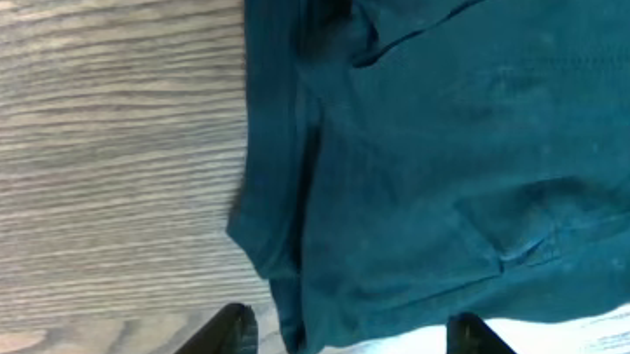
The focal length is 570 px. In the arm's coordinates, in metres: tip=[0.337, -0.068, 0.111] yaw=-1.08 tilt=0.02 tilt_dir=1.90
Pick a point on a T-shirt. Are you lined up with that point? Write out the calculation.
T-shirt: pixel (580, 60)
Going straight down, the gripper lands at: (360, 90)
Error right in the picture ≈ 0.073 m
Error up in the picture ≈ 0.013 m
Picture right, in the arm's axes = (cos(yaw), sin(yaw)) = (cos(-1.08), sin(-1.08)) = (0.471, -0.882)
Picture up, in the arm's axes = (-sin(yaw), cos(yaw)) = (0.882, 0.471)
Move = error right × picture right + error up × picture up = 0.073 × (0.471, -0.882) + 0.013 × (0.882, 0.471) = (0.046, -0.058) m
New position = tip + move = (0.337, -0.068) + (0.046, -0.058) = (0.383, -0.126) m
Length of the move = √(0.046² + (-0.058)²) = 0.074 m
Lined up (within 0.02 m)? 0.074 ≥ 0.02, so no
